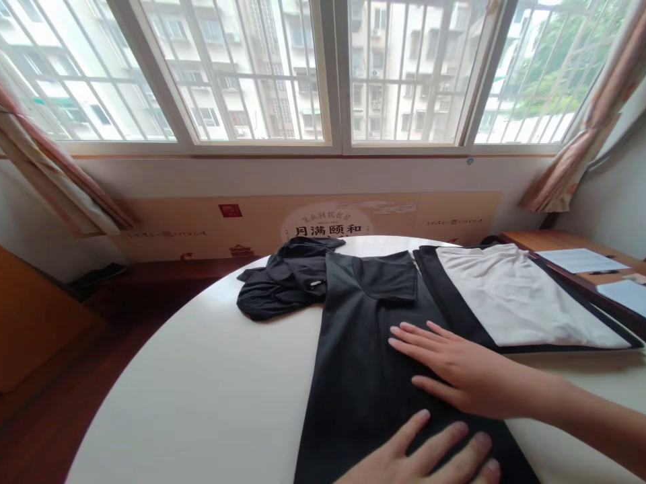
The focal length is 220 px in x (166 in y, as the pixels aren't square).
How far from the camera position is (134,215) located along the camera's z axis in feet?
4.409

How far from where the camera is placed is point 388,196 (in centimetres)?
128.9

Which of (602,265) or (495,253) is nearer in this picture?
(495,253)

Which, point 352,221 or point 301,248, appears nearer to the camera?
point 301,248

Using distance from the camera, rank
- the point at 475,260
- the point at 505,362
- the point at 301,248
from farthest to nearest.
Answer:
the point at 301,248 > the point at 475,260 > the point at 505,362

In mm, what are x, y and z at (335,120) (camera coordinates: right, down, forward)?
(68, -803, 1079)

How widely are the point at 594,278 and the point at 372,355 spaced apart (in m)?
1.133

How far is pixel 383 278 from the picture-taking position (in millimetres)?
468

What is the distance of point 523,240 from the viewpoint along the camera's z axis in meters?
1.084

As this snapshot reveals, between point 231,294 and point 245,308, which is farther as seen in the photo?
point 231,294

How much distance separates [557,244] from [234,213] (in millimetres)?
1877

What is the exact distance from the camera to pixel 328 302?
0.409 meters

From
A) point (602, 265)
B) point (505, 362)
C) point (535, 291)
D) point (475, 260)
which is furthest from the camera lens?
point (602, 265)

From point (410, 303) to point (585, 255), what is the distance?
49.01 inches

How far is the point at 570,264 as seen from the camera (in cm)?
81.3

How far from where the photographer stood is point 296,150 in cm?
117.3

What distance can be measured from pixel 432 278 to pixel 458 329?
14.9 centimetres

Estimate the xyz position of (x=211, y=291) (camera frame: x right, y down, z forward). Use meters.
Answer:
(-0.234, 0.143, 0.515)

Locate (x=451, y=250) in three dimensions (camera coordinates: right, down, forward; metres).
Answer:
(0.324, 0.030, 0.497)

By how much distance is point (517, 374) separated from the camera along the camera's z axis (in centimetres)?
18.9

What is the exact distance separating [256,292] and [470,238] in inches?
63.05

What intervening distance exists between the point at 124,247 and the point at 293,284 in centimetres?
154.0

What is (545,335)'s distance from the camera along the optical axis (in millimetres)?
254
